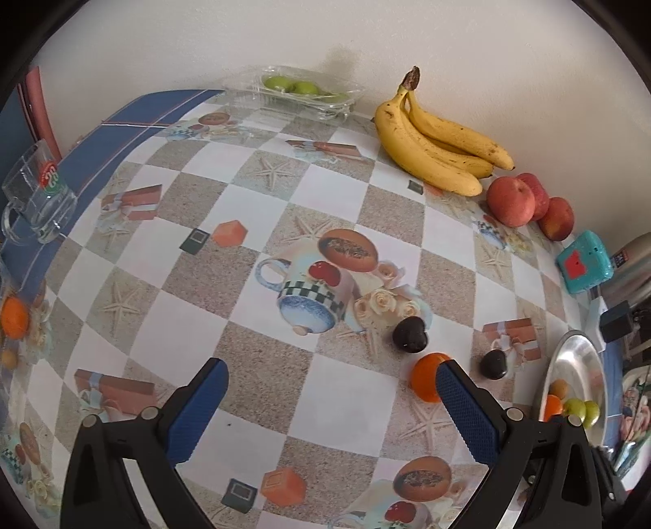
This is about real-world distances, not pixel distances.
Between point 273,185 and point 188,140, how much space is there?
15.2 cm

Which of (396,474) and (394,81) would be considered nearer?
(396,474)

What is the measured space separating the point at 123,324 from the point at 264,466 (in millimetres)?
153

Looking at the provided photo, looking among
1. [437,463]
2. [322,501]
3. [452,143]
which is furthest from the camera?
[452,143]

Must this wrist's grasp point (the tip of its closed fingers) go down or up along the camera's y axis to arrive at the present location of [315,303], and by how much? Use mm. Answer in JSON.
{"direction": "up", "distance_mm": 22}

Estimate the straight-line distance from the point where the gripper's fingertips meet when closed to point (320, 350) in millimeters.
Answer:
45

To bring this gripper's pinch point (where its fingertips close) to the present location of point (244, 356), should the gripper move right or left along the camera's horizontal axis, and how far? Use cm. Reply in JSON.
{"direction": "left", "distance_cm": 5.9}

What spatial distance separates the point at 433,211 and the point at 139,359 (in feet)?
1.025

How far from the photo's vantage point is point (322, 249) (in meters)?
0.209

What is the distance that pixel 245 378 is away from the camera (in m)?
0.155

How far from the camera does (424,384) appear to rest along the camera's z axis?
15.2 cm

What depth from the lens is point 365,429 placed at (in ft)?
0.503

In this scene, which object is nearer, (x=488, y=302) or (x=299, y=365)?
(x=299, y=365)

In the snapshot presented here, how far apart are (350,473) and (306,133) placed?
1.212 ft

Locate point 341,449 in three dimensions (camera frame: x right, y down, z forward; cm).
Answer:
(0.8, 11.0, 14.4)

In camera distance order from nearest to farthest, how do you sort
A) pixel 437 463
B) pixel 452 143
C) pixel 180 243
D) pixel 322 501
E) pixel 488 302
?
pixel 322 501 < pixel 437 463 < pixel 180 243 < pixel 488 302 < pixel 452 143

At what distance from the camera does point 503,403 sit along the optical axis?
17.4 centimetres

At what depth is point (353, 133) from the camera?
309mm

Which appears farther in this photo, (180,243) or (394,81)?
(394,81)

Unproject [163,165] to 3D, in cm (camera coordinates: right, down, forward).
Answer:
(-19.3, -14.1, 21.9)

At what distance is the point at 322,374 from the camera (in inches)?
6.54

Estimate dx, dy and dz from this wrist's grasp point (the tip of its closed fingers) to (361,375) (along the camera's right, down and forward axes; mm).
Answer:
(23, 29, 39)

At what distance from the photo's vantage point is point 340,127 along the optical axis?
12.24 inches

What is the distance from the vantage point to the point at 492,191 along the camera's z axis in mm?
269

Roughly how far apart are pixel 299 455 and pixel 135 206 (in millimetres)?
276

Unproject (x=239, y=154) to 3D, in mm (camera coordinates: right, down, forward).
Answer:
(-102, -149, 241)

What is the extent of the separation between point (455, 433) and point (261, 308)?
0.185 metres
